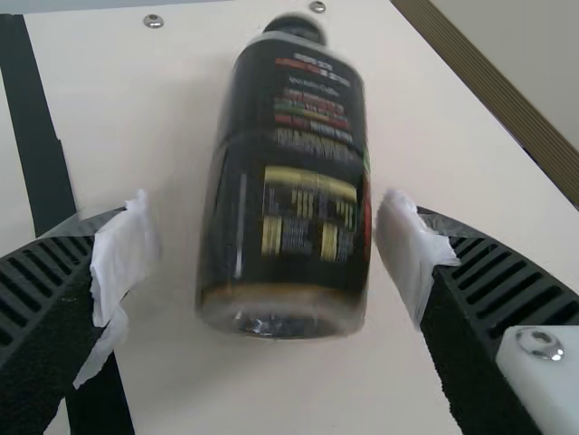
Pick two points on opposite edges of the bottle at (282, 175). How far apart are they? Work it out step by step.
True size ≈ 5.4 cm
Opposite edges: (210, 170), (369, 182)
Size in the image = √((369 − 210)² + (182 − 170)²) = 159 px
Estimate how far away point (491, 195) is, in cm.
23.5
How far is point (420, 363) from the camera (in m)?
0.169
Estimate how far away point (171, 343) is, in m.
0.150
